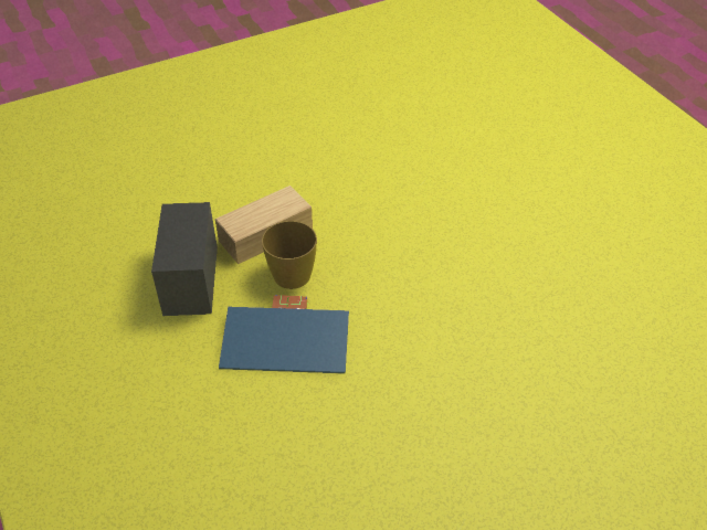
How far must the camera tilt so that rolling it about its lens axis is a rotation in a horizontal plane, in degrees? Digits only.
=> 44
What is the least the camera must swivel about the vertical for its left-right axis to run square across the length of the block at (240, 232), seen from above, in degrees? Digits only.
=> 55
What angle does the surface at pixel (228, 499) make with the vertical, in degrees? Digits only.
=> 90
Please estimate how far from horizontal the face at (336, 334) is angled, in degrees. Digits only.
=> 8
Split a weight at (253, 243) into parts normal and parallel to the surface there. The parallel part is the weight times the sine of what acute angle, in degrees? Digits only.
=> 90
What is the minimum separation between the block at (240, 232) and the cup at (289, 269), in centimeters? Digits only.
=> 2.5
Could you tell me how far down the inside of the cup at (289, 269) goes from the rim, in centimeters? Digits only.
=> 6.4
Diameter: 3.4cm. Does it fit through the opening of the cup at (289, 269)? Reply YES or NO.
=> YES
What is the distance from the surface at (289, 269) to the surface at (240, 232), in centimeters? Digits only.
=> 10.0
